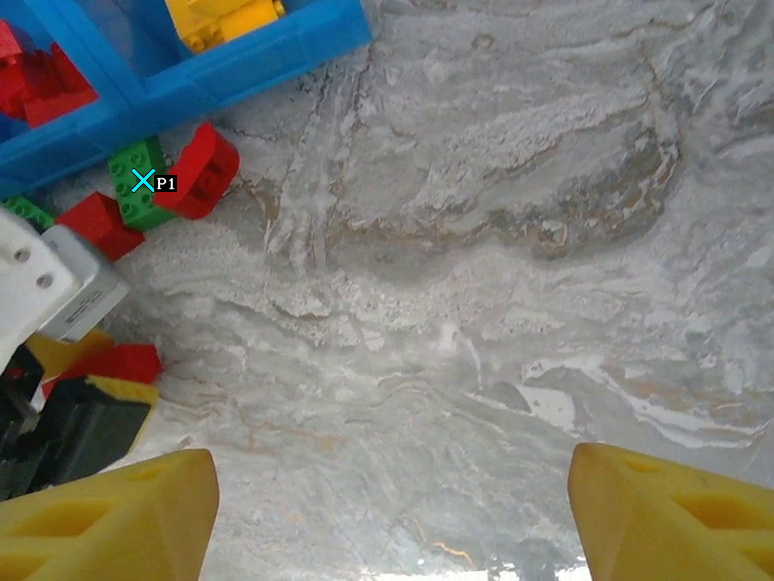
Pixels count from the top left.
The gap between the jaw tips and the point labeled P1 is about 0.30m.
